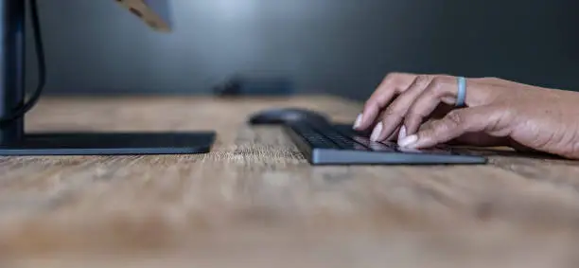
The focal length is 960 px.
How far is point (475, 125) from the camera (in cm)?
75.8
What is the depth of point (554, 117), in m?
0.761
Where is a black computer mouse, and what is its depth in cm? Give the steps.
Location: (288, 116)
Edges: (250, 116), (326, 116)
Size in the image = 326 - 250 = 76 px
Actual size: about 9.1 cm
Distance = focal length * actual size / size in the image = 960 * 9.1 / 76 = 114.9 cm
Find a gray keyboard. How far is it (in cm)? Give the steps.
Location: (365, 150)
Edges: (291, 138), (484, 163)
Size in the image = sqrt((484 - 291)^2 + (163 - 138)^2) = 195 px
Actual size: about 14.7 cm
Distance = focal length * actual size / size in the image = 960 * 14.7 / 195 = 72.4 cm
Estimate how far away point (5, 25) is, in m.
0.804
